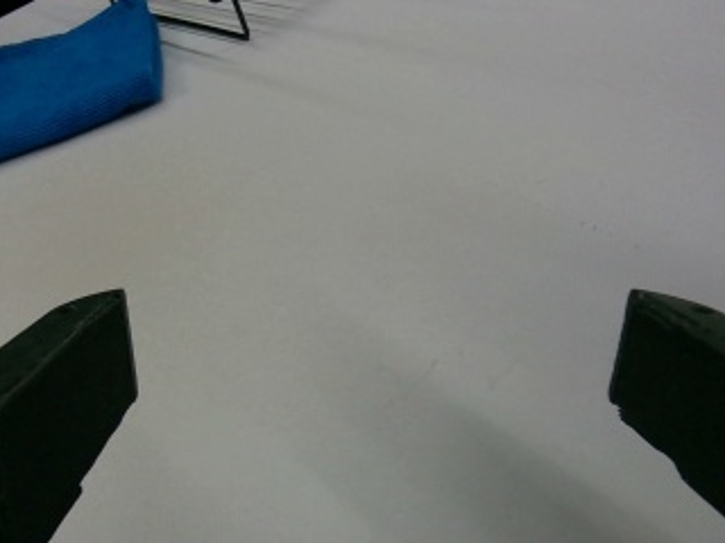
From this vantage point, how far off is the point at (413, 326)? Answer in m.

Roughly 0.169 meters.

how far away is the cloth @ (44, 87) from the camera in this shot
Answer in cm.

Depth: 31.8 centimeters.

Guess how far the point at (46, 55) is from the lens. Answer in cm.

It's about 35.1 centimeters away.

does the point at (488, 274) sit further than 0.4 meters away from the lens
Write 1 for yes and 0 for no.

0

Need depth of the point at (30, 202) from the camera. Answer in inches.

It's roughly 10.3 inches from the lens.

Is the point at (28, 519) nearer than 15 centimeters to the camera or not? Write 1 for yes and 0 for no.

1

